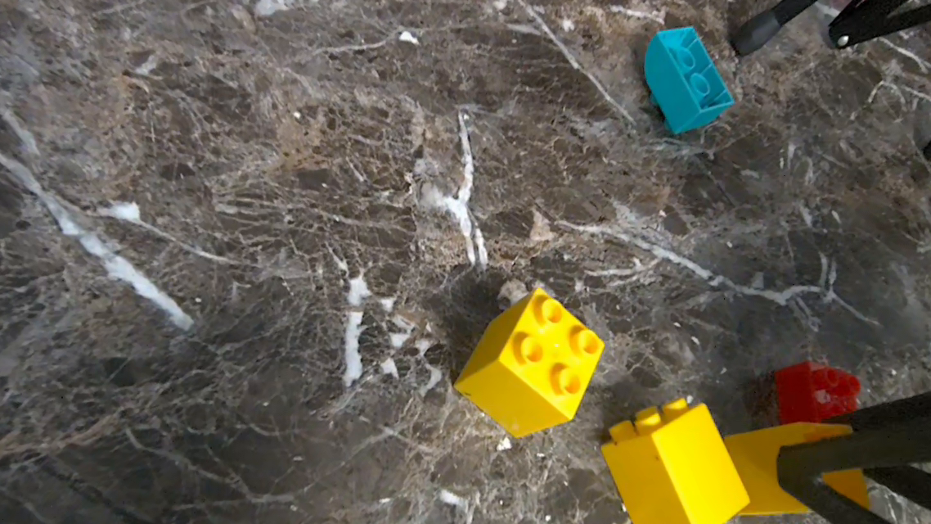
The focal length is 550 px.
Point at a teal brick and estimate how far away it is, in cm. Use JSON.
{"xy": [686, 80], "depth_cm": 29.9}
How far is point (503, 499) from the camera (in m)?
0.203
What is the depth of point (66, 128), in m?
0.180
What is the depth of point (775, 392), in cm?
28.0
